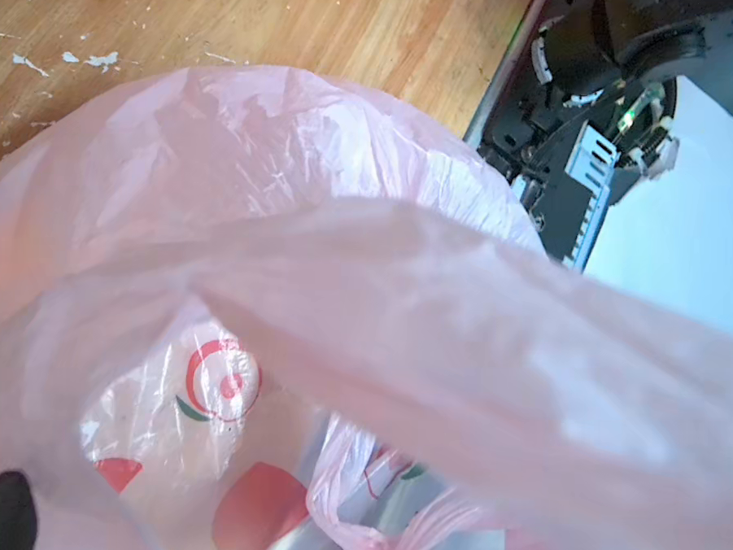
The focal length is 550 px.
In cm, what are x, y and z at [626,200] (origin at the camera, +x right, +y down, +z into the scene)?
(21.2, -6.2, 47.9)

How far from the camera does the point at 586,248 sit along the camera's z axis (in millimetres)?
458

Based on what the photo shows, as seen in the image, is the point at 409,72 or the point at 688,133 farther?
the point at 688,133

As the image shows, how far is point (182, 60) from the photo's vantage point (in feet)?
1.104

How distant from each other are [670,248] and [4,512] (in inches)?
20.28

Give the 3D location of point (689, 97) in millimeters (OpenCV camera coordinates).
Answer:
(290, -155, 518)

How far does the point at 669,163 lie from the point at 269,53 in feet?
1.156

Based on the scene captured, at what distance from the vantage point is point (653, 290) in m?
0.485

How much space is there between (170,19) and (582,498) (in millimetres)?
341

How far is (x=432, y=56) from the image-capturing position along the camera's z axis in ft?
1.358

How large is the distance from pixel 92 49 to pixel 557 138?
35.6 centimetres

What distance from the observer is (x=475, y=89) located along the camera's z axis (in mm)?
428

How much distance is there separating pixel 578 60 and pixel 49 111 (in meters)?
0.370

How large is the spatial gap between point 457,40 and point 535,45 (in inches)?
2.63

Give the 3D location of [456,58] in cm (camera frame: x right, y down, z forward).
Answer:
(7.0, -16.1, 42.3)

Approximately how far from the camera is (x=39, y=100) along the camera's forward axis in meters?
0.301

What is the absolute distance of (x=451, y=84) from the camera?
41.9cm

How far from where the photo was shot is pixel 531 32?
45.3 centimetres

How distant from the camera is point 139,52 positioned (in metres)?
0.325

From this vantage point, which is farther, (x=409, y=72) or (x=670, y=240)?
(x=670, y=240)
